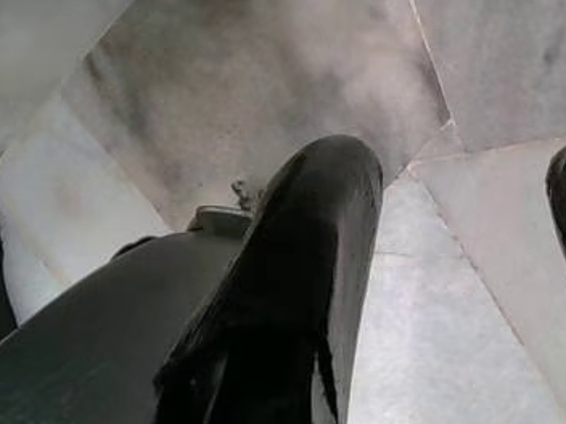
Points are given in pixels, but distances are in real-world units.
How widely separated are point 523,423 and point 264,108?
16.51 inches

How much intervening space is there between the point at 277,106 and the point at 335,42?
0.281 ft

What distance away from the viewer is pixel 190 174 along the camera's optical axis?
67.1cm

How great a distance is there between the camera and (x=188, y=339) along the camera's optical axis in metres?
0.071

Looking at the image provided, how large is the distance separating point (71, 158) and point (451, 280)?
40.1 cm

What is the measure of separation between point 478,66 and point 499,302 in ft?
0.784

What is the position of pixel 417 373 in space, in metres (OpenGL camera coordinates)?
(0.139, -0.165, -0.667)

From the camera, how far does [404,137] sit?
633mm

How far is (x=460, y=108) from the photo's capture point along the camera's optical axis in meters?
0.621

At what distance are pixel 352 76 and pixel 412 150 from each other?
0.309 ft

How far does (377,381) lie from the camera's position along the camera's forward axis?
67.4cm

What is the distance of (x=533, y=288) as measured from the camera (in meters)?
0.637

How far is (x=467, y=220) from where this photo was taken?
636mm

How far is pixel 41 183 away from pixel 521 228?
486 mm

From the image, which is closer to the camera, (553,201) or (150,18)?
(553,201)

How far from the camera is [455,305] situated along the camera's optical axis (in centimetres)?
65.0

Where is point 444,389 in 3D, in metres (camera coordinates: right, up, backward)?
(0.167, -0.182, -0.666)

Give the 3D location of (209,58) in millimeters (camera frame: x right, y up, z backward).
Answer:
(-71, 153, -649)

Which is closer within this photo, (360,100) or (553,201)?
(553,201)

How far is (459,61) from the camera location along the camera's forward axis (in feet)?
2.016

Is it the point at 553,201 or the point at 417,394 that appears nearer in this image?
the point at 553,201
